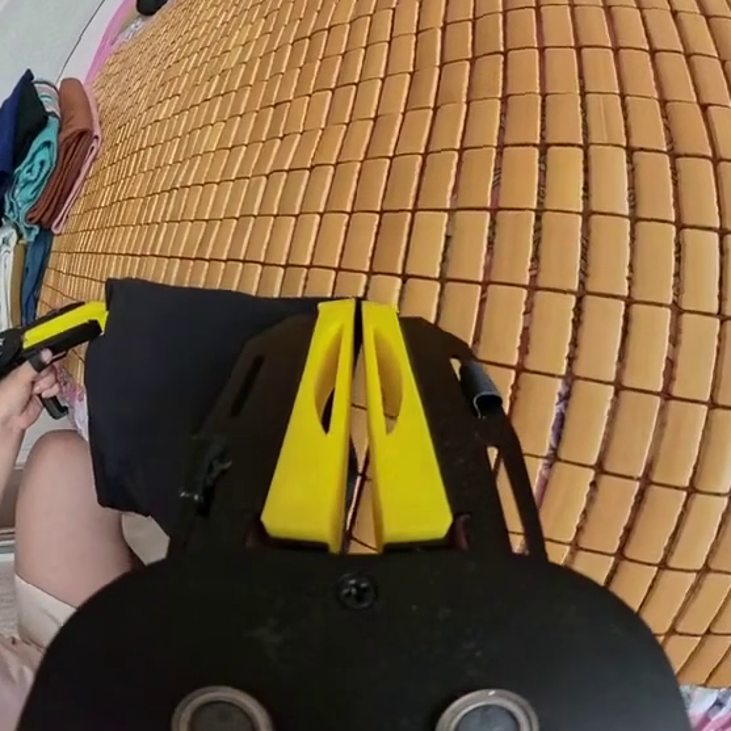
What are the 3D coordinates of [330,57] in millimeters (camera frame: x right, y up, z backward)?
(-33, 282, -261)

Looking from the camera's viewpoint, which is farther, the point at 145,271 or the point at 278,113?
the point at 145,271

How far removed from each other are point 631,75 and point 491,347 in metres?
0.192

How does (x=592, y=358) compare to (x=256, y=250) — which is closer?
(x=592, y=358)

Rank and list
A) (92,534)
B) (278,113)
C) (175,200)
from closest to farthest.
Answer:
(278,113)
(175,200)
(92,534)

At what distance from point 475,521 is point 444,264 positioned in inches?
6.57

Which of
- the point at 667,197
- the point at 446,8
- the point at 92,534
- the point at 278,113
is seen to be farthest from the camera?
the point at 92,534

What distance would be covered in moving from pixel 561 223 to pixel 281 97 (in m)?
0.288

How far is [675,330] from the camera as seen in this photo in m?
0.141

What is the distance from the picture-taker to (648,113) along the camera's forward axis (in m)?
0.138

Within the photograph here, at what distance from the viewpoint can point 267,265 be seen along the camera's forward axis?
27.8 centimetres

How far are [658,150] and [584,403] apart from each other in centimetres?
14.4

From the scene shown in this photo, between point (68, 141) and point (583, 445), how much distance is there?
0.899 metres

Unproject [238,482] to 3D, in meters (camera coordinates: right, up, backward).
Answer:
(-0.025, -0.023, -0.069)

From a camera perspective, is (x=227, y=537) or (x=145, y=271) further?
(x=145, y=271)

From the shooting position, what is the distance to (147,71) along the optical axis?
1.595ft

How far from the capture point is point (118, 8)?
73.2cm

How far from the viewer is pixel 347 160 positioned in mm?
244

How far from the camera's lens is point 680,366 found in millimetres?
141

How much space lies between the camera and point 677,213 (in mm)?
136

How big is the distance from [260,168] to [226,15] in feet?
1.215

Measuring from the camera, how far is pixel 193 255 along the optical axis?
0.330 meters

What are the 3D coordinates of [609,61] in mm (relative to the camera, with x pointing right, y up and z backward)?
(156, 180, -145)
